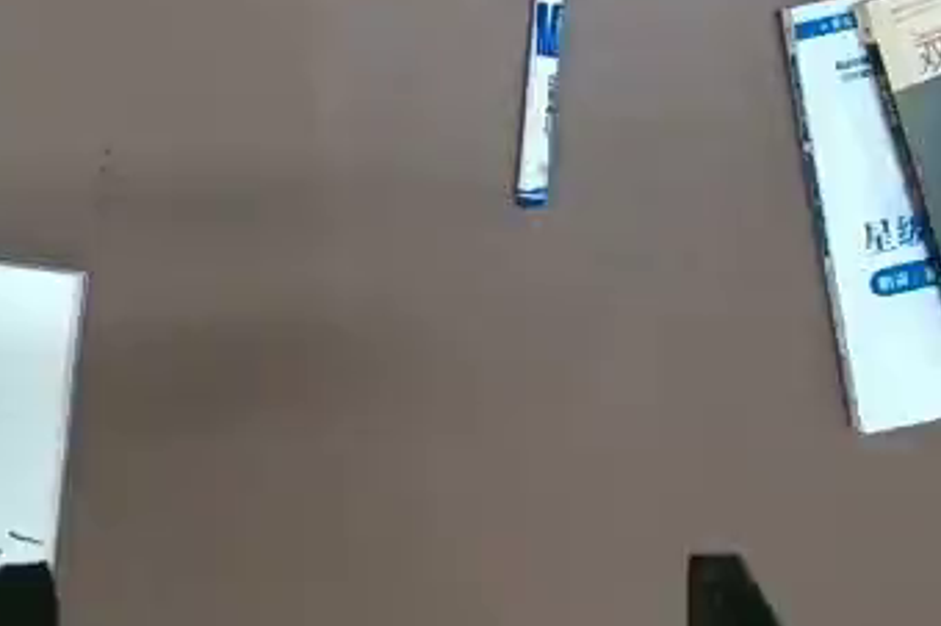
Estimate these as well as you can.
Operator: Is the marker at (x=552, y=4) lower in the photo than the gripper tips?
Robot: No.
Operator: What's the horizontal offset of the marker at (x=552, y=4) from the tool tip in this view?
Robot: 6.5 centimeters to the right.
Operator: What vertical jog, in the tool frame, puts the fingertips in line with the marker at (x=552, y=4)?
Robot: 10.3 centimeters up.
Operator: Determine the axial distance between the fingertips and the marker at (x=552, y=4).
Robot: 42.3 centimeters.
